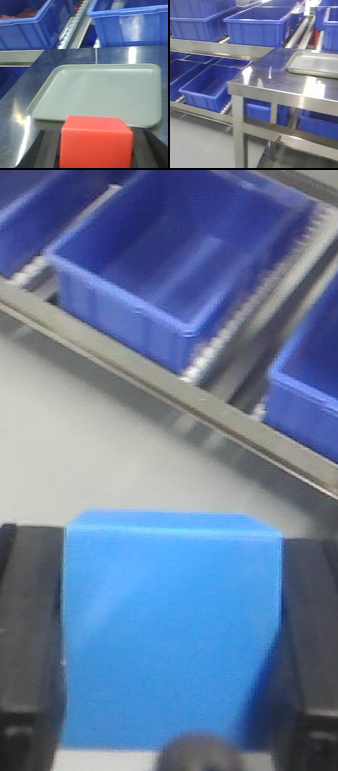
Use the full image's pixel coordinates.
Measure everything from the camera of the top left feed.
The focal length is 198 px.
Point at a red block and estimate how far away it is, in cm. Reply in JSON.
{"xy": [95, 148], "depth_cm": 9.4}
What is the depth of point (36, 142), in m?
0.10
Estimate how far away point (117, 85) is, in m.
0.56
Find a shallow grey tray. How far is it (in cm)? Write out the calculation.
Position in the image: (97, 92)
Endpoints: (34, 97), (161, 95)
Span in pixels = sqrt((161 - 34)**2 + (97 - 95)**2) = 127 px
Actual span ~ 34.6 cm
Distance = focal length * actual span / span in pixels = 198 * 34.6 / 127 = 53.9 cm
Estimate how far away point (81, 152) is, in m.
0.09
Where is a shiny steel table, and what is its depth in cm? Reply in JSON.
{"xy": [9, 120], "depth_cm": 55.0}
